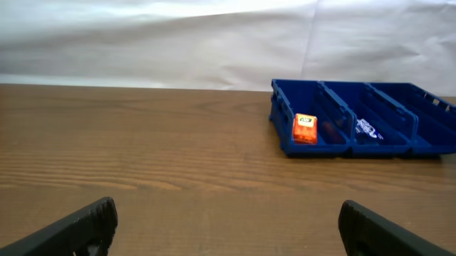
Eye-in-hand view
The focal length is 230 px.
- Before I do anything, I need to know how wide the orange candy is.
- 39 mm
- In this picture, how far from the camera is the blue tray at (412, 116)?
- 358 mm
- How far is the orange candy from where the picture was taken?
- 394 mm
